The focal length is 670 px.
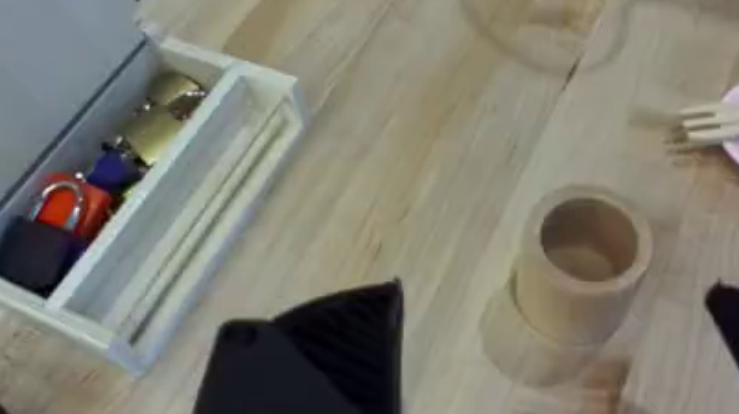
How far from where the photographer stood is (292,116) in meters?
0.41

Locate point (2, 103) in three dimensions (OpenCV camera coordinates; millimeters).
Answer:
(-187, -52, 359)

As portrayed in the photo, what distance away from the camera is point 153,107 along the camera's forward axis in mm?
420

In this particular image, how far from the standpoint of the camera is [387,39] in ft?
1.52

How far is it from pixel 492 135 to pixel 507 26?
0.308 feet

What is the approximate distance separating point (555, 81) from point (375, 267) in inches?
6.74

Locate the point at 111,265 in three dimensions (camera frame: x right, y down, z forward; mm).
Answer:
(-134, 31, 356)

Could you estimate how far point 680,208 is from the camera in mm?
366

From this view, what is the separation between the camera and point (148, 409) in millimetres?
341

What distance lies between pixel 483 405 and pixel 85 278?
0.21 meters

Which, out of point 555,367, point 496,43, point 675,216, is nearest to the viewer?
point 555,367

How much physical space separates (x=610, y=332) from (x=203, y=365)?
0.690 ft

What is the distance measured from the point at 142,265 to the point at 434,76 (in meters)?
0.21

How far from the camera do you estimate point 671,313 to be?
333 millimetres

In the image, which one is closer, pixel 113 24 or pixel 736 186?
pixel 736 186

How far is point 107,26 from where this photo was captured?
400 millimetres

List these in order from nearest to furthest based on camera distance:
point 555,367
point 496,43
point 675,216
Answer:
point 555,367 → point 675,216 → point 496,43

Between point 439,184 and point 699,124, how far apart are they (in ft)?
0.49

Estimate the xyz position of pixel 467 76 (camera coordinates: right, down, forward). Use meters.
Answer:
(0.064, -0.084, 0.438)

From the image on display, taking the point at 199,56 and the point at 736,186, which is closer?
the point at 736,186

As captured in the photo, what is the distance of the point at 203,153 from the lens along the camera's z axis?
397mm

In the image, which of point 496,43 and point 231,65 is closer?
point 231,65

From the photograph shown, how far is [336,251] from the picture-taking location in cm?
37.9
